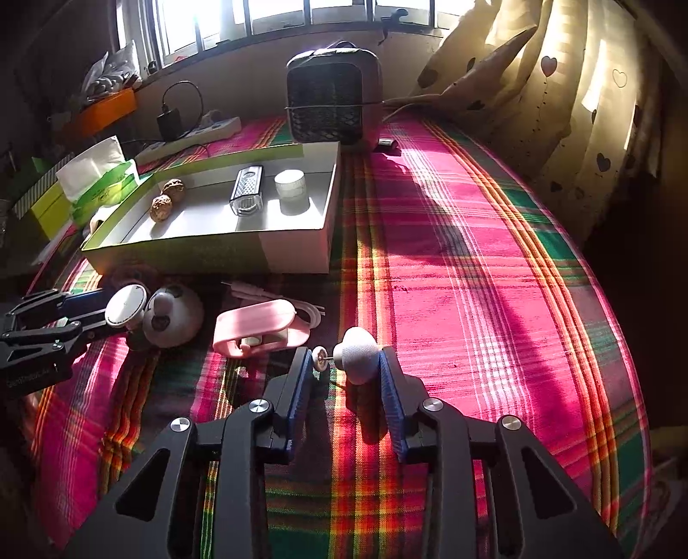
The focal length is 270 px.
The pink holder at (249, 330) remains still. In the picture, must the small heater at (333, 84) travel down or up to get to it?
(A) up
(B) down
B
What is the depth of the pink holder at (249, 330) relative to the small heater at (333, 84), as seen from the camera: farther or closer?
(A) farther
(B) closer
B
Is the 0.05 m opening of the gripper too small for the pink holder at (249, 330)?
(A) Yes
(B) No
B
